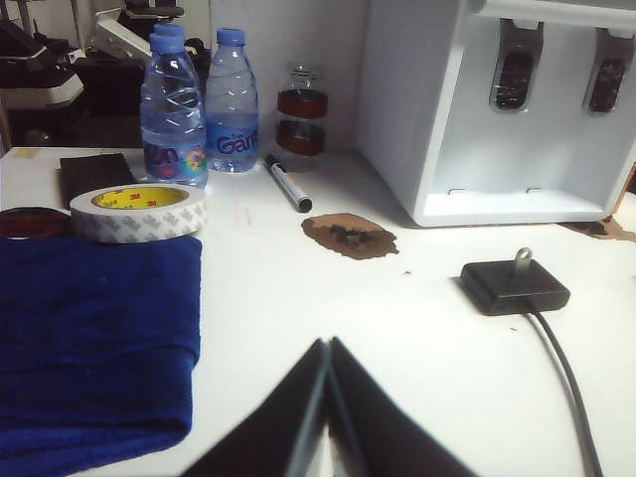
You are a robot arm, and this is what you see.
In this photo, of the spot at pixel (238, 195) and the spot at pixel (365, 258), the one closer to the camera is the spot at pixel (365, 258).
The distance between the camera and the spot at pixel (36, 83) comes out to 236.9cm.
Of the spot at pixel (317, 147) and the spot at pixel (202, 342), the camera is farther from the spot at pixel (317, 147).
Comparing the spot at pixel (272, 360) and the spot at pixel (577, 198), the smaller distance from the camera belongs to the spot at pixel (272, 360).
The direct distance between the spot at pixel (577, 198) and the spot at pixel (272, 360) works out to 42.4cm.
